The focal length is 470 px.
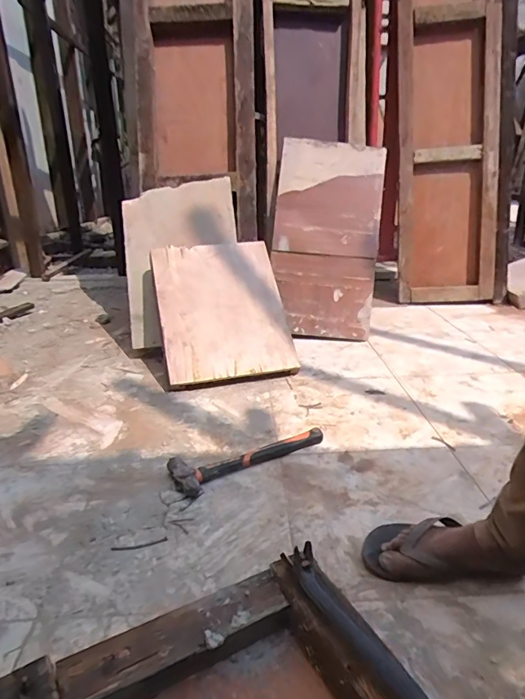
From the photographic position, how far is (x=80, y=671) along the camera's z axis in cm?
49.8

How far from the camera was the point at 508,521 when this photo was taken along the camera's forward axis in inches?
25.68

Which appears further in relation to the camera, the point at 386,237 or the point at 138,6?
the point at 386,237

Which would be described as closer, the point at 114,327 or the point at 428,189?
the point at 114,327

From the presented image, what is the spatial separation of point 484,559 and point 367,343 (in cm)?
105.9

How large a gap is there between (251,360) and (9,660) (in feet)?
3.004

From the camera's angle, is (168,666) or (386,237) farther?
(386,237)

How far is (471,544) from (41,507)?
2.517 ft

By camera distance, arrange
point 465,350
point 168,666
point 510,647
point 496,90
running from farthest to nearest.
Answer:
point 496,90 → point 465,350 → point 510,647 → point 168,666

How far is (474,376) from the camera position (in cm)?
145.6

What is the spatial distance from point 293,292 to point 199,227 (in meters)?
0.420

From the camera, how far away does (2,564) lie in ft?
2.506

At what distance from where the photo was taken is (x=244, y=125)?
5.411ft

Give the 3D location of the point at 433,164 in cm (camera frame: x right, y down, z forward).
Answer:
(78.4, -84.7, 213.6)

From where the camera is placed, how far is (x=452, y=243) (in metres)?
2.185

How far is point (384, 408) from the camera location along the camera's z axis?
1269mm

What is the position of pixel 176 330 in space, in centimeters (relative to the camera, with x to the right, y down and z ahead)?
(-25.5, -5.7, 137.9)

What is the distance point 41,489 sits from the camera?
3.088ft

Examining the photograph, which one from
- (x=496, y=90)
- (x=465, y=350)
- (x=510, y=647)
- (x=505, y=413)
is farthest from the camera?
(x=496, y=90)

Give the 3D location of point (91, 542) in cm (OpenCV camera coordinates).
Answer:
(-29.7, 33.5, 80.9)

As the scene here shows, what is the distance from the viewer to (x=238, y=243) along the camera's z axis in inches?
62.87

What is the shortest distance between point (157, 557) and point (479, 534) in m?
0.524

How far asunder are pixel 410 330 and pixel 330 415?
0.811m
